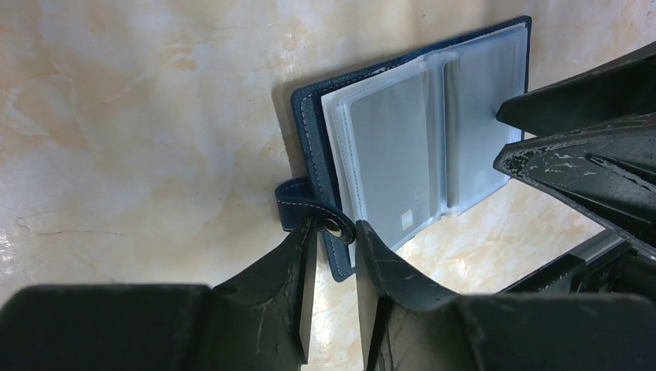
### Does point (x=132, y=212) appear closer to the camera than point (x=124, y=28) in this picture?
no

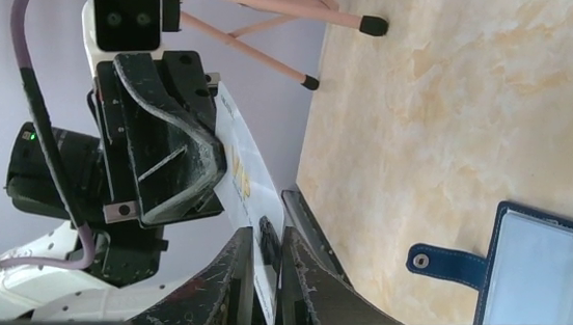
### Does point (x=127, y=268) appear closer to the camera than point (x=147, y=150) in this picture?
no

